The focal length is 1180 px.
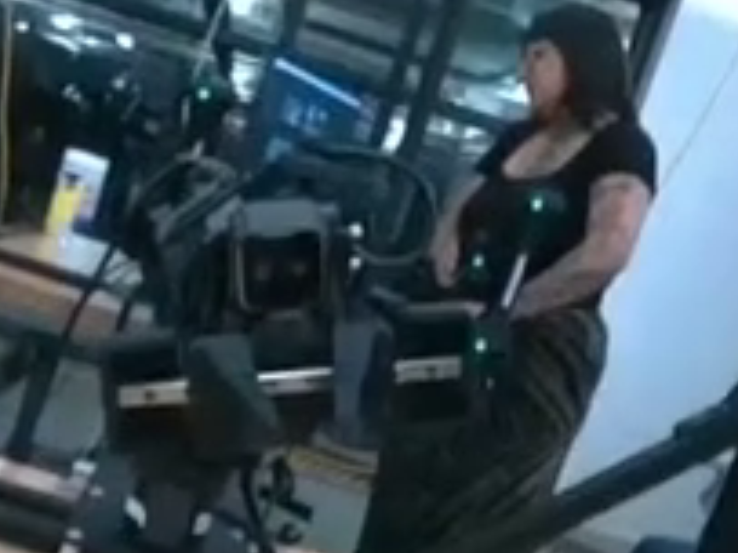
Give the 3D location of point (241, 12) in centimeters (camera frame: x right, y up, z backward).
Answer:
(-48.1, 95.8, -446.3)

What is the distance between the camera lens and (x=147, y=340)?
0.575 m

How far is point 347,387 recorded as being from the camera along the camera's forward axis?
56.6 centimetres

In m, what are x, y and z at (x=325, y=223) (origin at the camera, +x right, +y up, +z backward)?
(-0.024, 0.026, -0.609)

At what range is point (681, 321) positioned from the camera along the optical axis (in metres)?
4.442

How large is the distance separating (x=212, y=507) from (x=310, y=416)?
215 millimetres

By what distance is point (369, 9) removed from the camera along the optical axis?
4545mm

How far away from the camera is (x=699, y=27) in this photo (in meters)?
4.524

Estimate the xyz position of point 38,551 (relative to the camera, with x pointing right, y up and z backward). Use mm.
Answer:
(-214, -177, -731)

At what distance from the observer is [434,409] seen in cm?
60.8

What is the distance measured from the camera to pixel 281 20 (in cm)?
448.4

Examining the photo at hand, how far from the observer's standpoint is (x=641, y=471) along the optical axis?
0.769 metres

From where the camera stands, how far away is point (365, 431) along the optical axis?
1.850 ft
